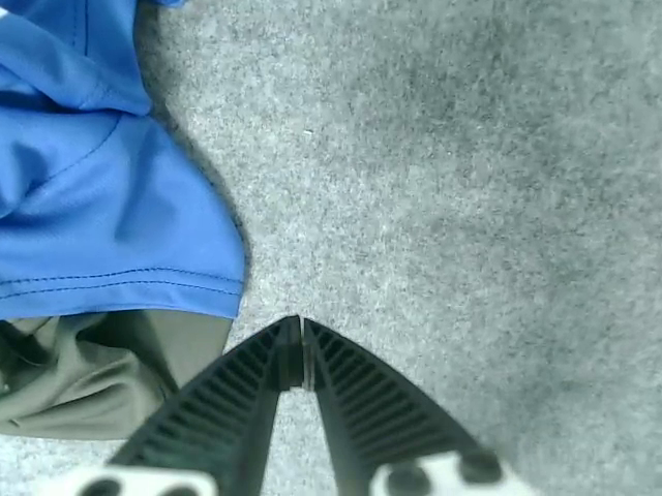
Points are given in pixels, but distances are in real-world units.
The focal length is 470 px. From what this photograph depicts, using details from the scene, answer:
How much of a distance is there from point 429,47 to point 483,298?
4.55 inches

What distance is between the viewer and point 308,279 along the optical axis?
0.220 meters

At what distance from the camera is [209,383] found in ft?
0.325

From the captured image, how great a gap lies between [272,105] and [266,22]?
1.25 inches

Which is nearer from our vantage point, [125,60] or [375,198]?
[125,60]

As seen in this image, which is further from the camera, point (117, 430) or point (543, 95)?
point (117, 430)

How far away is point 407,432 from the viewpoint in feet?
0.275

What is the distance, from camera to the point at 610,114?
0.197m

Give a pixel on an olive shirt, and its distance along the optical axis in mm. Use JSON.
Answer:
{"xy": [94, 377], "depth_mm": 201}

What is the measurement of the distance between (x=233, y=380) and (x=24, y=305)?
4.86 inches

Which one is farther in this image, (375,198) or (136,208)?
(375,198)

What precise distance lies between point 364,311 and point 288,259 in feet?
0.147

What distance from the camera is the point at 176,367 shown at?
22.4 centimetres

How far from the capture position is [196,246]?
203mm

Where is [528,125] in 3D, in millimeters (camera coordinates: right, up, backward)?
(84, 53, -199)

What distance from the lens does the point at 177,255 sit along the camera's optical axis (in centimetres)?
20.3

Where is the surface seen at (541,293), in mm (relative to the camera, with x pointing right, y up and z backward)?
(101, -21, -223)

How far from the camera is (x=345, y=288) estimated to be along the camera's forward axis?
0.222 metres
